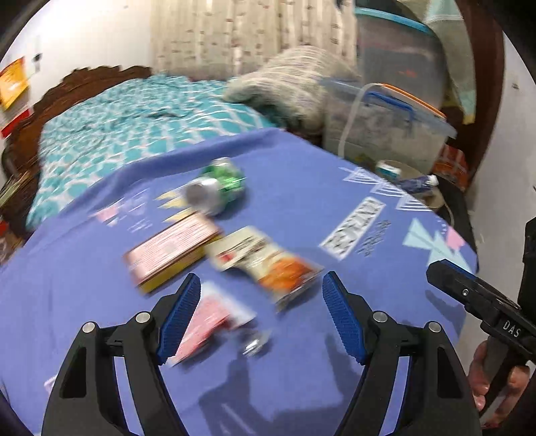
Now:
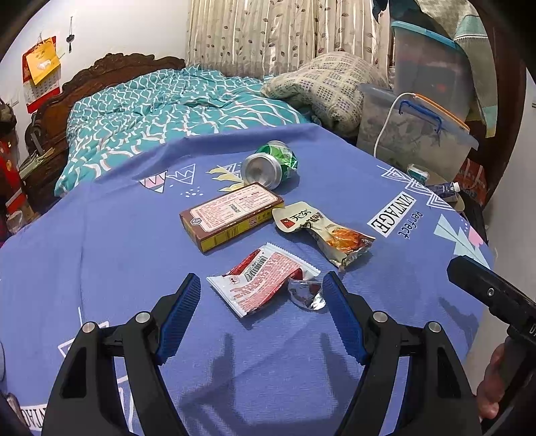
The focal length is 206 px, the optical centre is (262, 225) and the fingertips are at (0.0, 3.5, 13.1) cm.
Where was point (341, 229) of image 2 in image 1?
[284, 259]
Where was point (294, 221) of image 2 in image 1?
[234, 253]
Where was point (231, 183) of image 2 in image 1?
[177, 211]
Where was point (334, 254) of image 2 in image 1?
[273, 292]
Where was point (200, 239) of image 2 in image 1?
[137, 285]
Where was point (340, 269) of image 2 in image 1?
[280, 308]
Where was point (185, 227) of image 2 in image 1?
[127, 270]
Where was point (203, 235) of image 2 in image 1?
[141, 280]
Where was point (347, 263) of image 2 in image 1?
[289, 301]
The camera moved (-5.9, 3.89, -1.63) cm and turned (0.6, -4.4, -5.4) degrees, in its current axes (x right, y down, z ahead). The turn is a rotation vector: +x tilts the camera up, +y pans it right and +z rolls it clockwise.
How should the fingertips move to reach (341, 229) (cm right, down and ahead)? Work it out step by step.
Match in image 1: (284, 259)
Lens distortion: too large to triangulate
Depth ≈ 23.6 cm
Right of the camera ≈ 9.5 cm
Down from the camera ≈ 0.5 cm
From the fingertips = (right, down, depth) - fingertips = (9.5, 0.5, 23.6) - (0.0, 3.5, 13.1) = (9.5, -3.0, 10.5) cm
Is that point where the fingertips would close? no
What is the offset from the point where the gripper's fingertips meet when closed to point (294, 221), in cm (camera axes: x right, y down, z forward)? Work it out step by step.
Match in image 1: (234, 253)
Lens distortion: small
With the camera's turn undone = (234, 253) rotated by (-0.6, 4.4, 5.4) degrees = (247, 253)
Parallax in x = 247 - 294 = -47 px
Pixels from centre = 247 - 262 = -15 px
Depth = (focal length * move right - pixels from centre * move ahead) / parallax = (206 * (-5.9) - (-15) * (-1.63)) / (-47) = (-1215.4 - 24.45) / (-47) = -1239.85 / (-47) = 26.4 cm
Right of the camera = (x - centre x) * depth / focal length = (294 - 262) * 26.4 / 206 = 4.1 cm
Down from the camera = (y - centre y) * depth / focal length = (221 - 225) * 26.4 / 206 = -0.5 cm
From the fingertips = (right, down, depth) - fingertips = (4.1, -0.5, 26.4) - (0.0, 3.5, 13.1) = (4.1, -4.0, 13.3) cm
Is that point where the fingertips would close? no
